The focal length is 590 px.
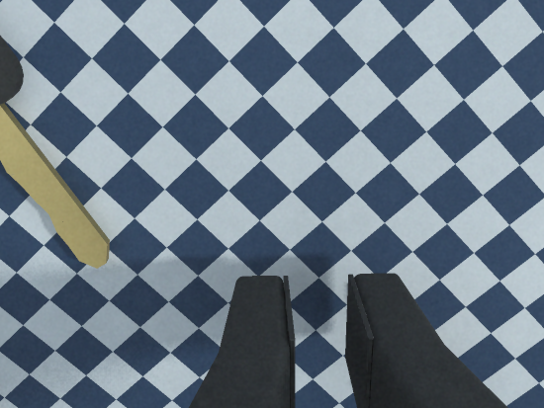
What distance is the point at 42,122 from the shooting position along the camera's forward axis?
0.333 feet

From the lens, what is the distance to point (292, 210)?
10.8cm

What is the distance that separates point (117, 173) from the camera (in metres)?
0.10

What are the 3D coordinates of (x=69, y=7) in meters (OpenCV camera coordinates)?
(-0.033, -0.032, 0.095)

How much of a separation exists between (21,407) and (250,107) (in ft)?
0.26

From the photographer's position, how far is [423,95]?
0.333 ft

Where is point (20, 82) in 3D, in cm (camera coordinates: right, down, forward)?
(-4.2, -2.0, 9.8)

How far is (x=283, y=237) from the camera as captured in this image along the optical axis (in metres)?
0.11

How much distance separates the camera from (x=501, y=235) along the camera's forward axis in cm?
11.1

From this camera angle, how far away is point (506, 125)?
0.10 m

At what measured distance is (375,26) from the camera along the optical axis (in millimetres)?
97

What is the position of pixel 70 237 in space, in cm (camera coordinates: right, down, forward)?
(-3.7, 0.6, 10.7)

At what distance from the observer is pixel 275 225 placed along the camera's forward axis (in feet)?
0.36

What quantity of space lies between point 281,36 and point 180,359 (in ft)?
0.22

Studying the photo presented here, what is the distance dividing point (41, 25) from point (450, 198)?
7.7 centimetres

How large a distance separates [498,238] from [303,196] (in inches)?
1.47

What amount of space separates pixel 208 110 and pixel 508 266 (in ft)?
0.21
